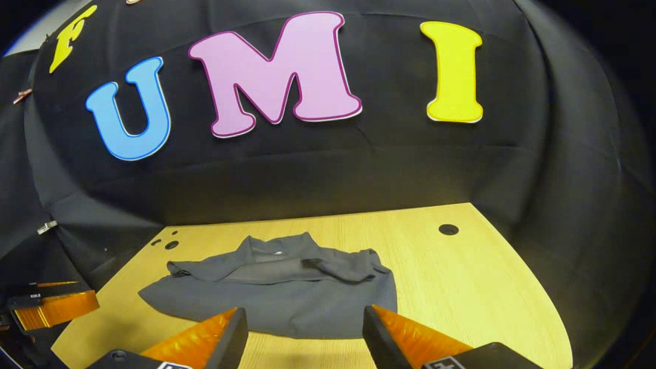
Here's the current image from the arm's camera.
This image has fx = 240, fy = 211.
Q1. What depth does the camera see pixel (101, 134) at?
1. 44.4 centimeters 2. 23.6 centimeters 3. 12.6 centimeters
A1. 1

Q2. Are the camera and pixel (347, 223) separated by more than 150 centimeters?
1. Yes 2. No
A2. 2

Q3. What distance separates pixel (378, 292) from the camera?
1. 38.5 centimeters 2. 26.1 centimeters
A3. 1

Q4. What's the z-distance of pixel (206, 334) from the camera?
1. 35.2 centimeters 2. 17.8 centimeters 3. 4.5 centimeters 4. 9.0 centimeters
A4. 4

